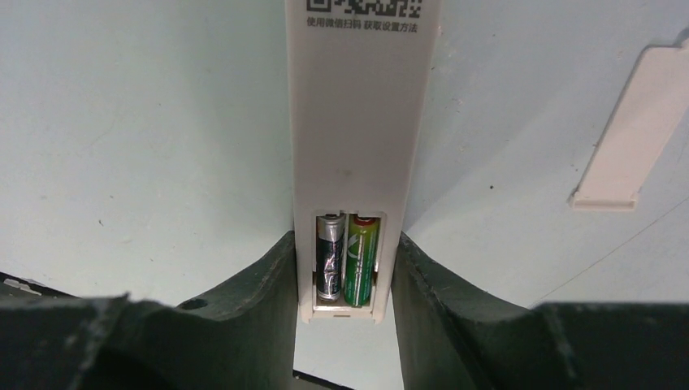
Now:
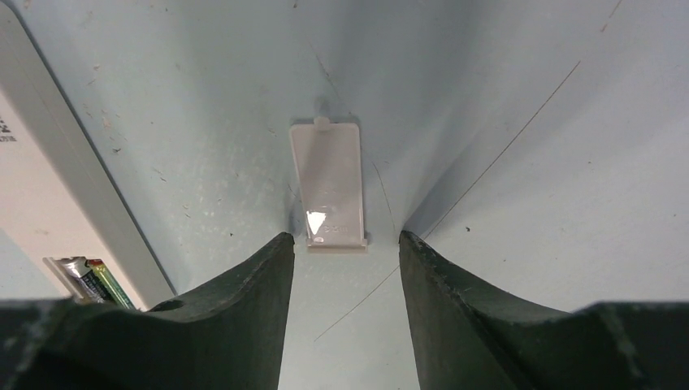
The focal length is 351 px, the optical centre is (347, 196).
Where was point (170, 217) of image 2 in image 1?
[437, 171]
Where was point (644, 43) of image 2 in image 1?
out of view
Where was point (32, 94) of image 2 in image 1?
out of view
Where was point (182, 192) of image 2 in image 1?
[473, 137]
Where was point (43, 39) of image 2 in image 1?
out of view
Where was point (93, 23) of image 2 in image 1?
out of view
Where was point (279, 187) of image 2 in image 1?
[585, 133]
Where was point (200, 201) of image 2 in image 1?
[486, 150]
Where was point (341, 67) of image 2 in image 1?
out of view
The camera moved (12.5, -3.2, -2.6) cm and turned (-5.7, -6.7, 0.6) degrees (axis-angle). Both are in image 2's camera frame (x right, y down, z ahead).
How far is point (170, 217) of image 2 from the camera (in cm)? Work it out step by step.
Same point in image 1: (437, 171)
Lens distortion: small
With the camera's turn undone = (437, 171) rotated by (5.7, 6.7, -0.6) degrees = (483, 133)
Disparity in x = 483 − 170 = 313 px
Pixels from centre = 483 − 347 = 136 px
Depth = (focal length × move right − pixels from centre × move ahead) / disparity = (351 × 12.5 − 136 × (-2.6)) / 313 = (4387.5 − (-353.6)) / 313 = 4741.1 / 313 = 15.1 cm
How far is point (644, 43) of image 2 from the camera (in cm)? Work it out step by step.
Same point in image 1: out of view, so can't triangulate
Depth by eye ≈ 9.6 cm
